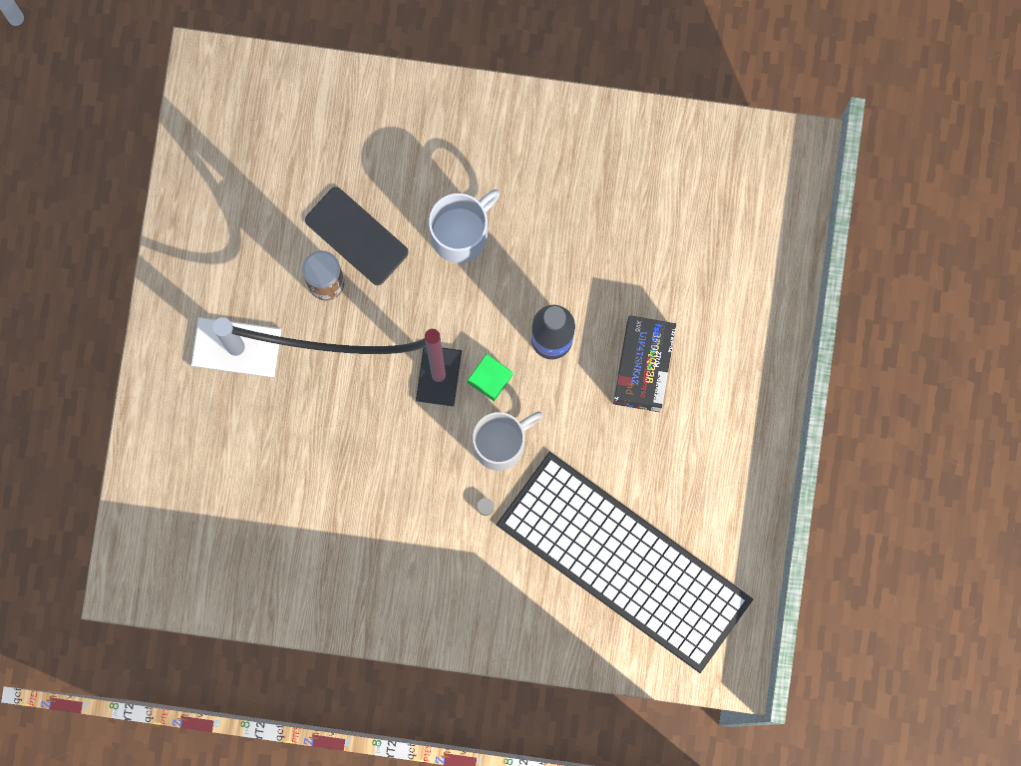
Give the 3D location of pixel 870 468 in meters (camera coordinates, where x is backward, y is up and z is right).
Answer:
(-5.367, -0.147, 0.620)

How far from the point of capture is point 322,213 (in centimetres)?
448.9

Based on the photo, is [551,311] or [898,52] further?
[898,52]

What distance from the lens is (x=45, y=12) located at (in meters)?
5.452

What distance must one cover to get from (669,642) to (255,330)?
73.9 cm

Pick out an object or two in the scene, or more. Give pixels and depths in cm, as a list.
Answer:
- keyboard (624, 562): 442.8 cm
- bottle (552, 331): 428.4 cm

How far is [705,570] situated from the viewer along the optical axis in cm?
442.7

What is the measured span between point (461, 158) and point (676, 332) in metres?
0.401

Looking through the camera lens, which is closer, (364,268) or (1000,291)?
(364,268)

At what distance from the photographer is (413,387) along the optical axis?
446.9cm

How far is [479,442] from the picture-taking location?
4457mm

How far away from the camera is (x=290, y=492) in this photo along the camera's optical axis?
4.451 m

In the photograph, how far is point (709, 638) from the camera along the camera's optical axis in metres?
4.416

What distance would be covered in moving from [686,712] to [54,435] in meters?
1.184

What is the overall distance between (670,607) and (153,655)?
1.243 metres

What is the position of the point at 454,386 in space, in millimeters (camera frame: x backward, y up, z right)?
(-4455, -5, -80)

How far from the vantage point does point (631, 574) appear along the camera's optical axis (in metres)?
4.426
